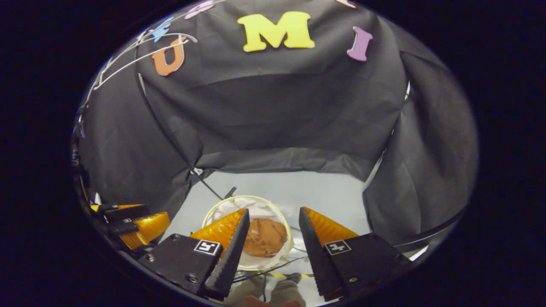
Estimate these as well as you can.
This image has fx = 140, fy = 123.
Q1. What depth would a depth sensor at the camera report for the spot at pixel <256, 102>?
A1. 683 millimeters

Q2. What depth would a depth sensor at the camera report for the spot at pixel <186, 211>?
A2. 984 millimeters

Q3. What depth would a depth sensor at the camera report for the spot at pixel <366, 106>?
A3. 696 millimeters

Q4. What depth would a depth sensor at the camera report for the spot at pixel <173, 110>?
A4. 630 millimeters

